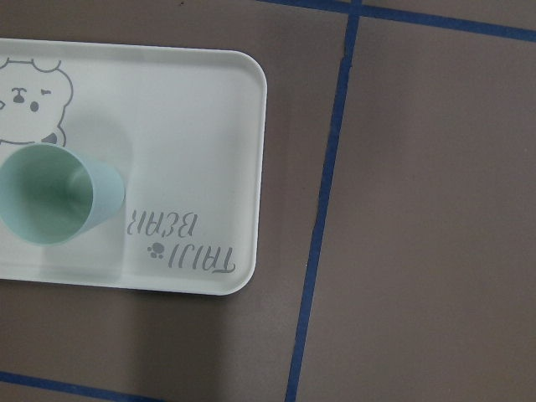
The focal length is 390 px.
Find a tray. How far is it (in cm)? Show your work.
Pixel: (173, 116)
Endpoints: (121, 287), (134, 46)
Size in the image = √((134 − 121)² + (287 − 46)²) = 241 px
Actual size ≈ 22.5 cm
Distance from the camera = focal length × actual size ÷ size in the image = 390 × 22.5 ÷ 241 = 36.4 cm
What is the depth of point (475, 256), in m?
0.362
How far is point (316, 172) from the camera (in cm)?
36.1
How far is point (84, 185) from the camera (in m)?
0.363
